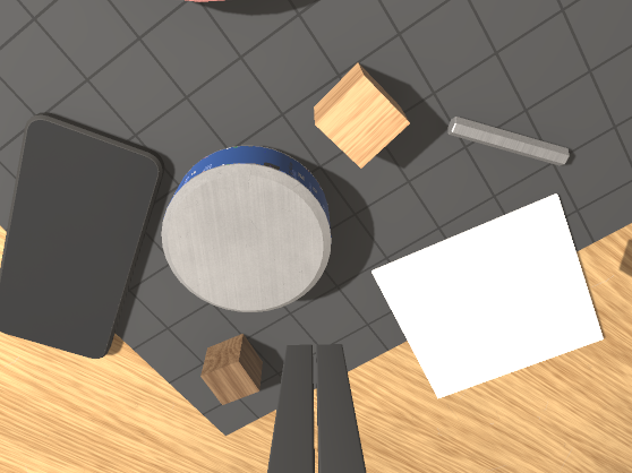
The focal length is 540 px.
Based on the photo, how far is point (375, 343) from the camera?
343 mm

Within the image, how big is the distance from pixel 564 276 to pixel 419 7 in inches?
6.95

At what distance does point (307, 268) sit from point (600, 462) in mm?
286

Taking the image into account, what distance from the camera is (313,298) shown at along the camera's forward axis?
326 mm

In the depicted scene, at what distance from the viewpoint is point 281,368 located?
0.351 metres

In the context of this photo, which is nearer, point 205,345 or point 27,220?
point 27,220

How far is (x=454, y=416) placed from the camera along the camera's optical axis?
37.6 cm

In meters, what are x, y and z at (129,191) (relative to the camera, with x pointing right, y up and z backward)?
(-0.098, 0.023, -0.282)

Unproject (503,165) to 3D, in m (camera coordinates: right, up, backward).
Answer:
(0.100, 0.038, -0.288)

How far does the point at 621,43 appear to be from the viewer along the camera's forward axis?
259 mm

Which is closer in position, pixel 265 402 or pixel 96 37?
pixel 96 37

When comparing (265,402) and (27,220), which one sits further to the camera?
(265,402)

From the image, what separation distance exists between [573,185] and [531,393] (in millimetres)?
152

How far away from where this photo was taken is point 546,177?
0.291 metres

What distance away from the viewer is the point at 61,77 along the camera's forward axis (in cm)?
26.2

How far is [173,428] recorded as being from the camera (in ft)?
1.235

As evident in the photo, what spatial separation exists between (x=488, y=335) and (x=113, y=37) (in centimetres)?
26.9

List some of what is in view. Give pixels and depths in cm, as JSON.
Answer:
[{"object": "can", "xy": [248, 230], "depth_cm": 26.4}, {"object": "tile", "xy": [493, 298], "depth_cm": 32.5}, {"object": "phone", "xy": [74, 234], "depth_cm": 29.4}, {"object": "cube", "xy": [359, 115], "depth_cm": 24.3}, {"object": "block", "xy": [232, 369], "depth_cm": 31.8}]
